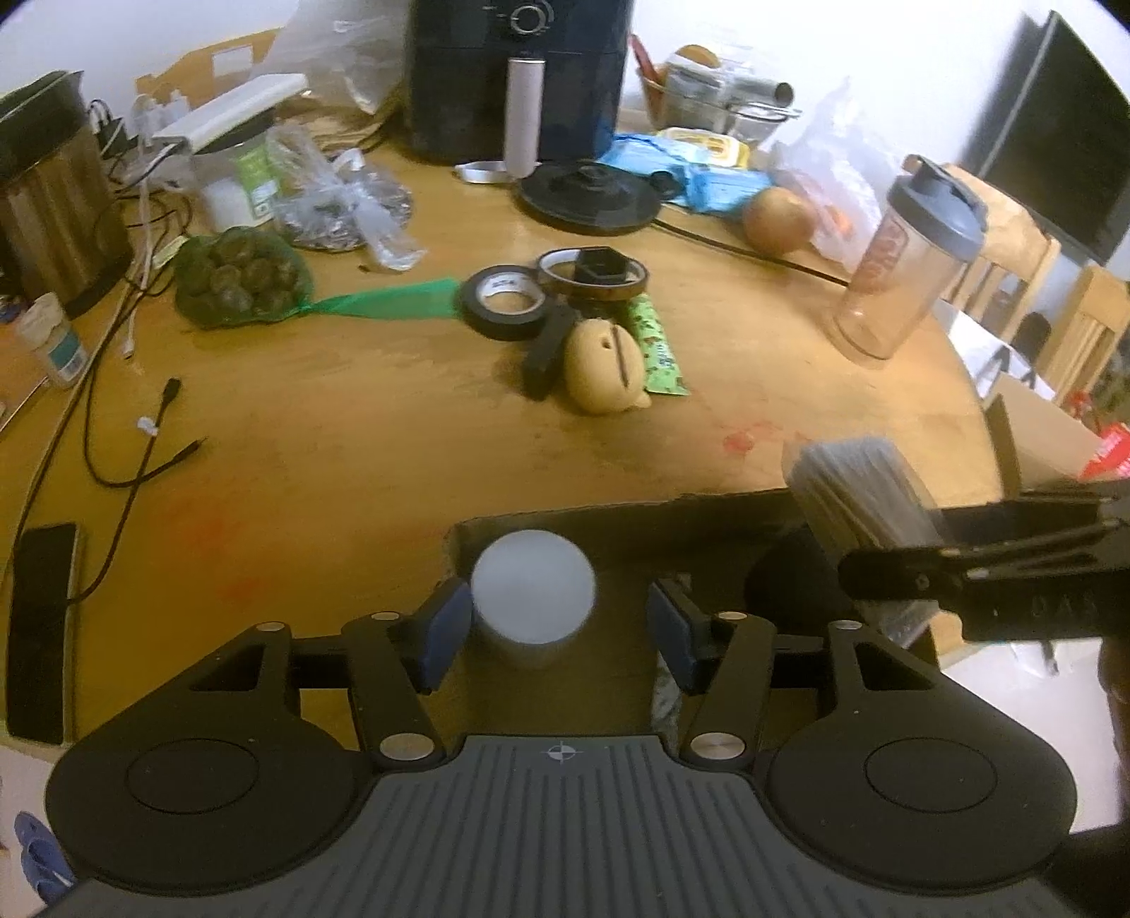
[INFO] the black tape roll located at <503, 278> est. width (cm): 6.3
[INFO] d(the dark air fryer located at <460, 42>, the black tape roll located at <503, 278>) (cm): 27.0
